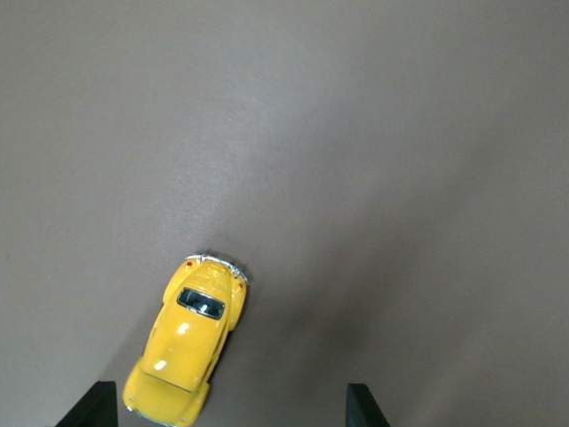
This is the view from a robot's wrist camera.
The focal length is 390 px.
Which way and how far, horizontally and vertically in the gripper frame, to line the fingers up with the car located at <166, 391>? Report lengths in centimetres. 4.2 centimetres to the left / 2.6 centimetres down
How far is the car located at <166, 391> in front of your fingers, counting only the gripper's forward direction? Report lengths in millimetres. ~56 millimetres
